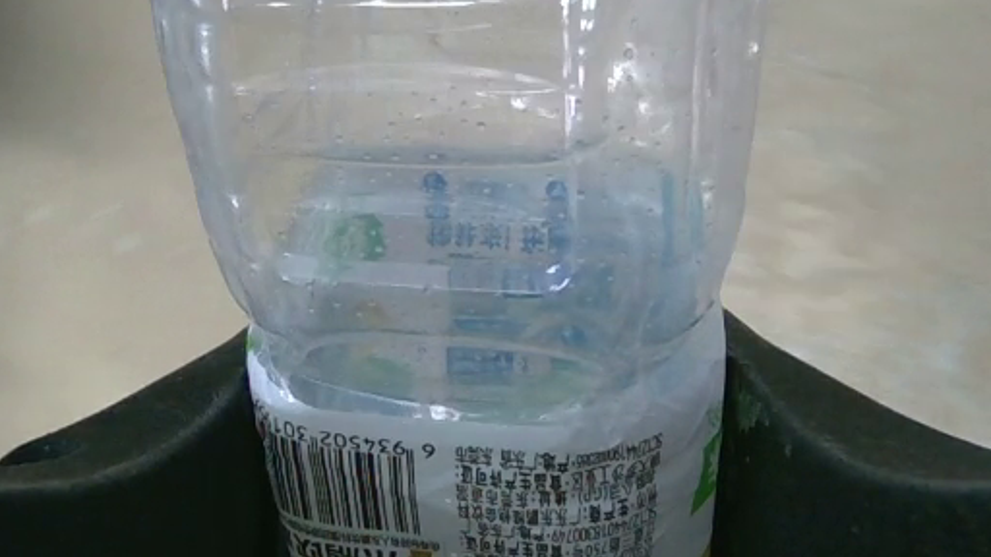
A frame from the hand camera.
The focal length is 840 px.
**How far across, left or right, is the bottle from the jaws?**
left 0.004 m

